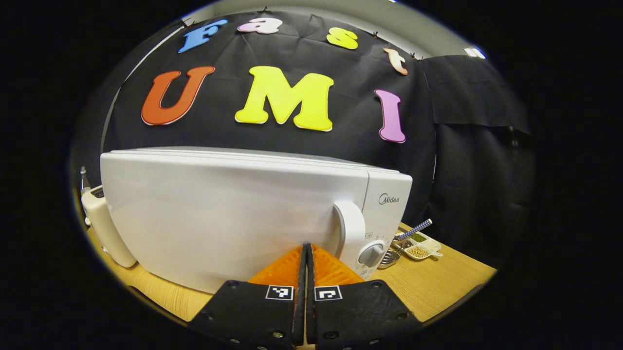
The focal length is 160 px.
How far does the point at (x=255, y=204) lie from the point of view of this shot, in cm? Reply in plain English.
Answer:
The point at (x=255, y=204) lies at roughly 11.0 cm from the camera.
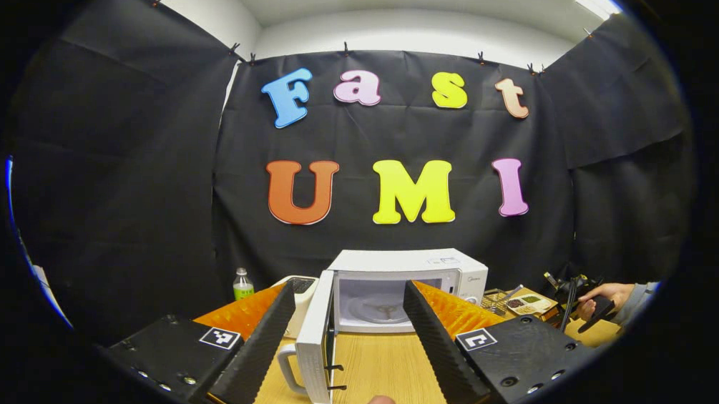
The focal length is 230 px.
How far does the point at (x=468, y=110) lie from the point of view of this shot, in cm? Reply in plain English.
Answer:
The point at (x=468, y=110) lies at roughly 86.0 cm from the camera.
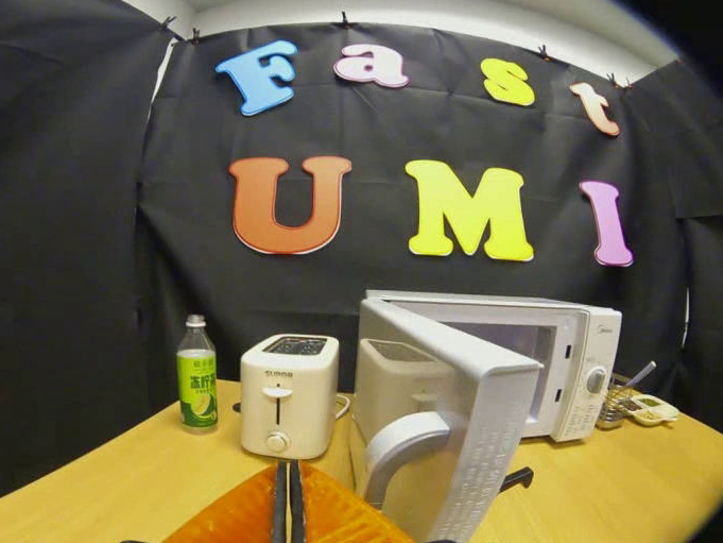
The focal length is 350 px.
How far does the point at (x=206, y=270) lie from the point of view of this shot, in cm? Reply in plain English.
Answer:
The point at (x=206, y=270) lies at roughly 78.9 cm from the camera.
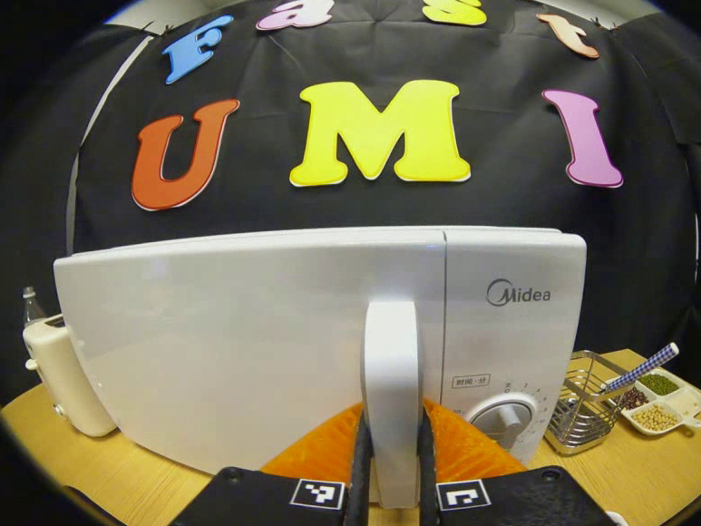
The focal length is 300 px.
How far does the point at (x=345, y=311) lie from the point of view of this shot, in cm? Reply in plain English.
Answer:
The point at (x=345, y=311) lies at roughly 12.2 cm from the camera.
